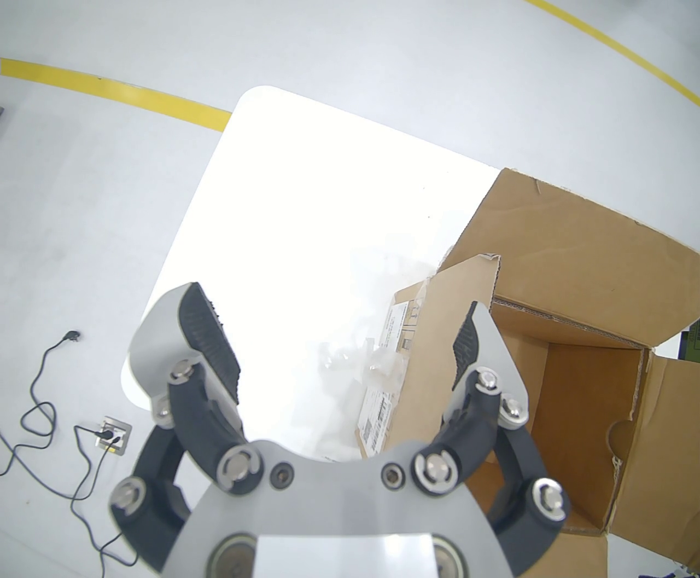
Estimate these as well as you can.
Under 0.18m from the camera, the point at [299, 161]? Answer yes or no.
no
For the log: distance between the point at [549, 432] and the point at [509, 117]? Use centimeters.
150.7cm
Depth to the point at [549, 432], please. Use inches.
15.8in
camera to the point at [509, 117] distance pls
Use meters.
1.268m
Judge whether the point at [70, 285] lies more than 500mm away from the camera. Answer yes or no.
yes
